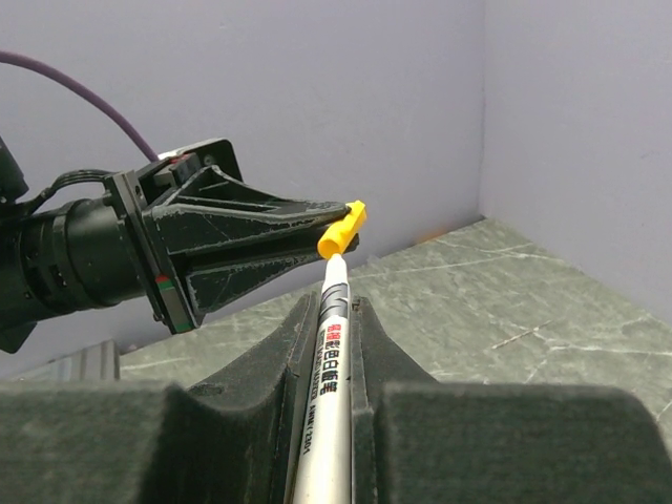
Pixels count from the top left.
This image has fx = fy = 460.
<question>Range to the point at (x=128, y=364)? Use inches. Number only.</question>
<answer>27.2</answer>
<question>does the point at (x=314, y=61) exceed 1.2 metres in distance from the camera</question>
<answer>no</answer>
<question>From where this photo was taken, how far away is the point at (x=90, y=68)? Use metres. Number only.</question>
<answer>0.562</answer>
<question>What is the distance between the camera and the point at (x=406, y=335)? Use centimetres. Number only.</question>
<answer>65.3</answer>
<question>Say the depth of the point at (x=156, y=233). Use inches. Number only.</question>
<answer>7.8</answer>
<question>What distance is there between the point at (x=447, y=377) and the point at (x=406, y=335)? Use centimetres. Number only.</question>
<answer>9.4</answer>
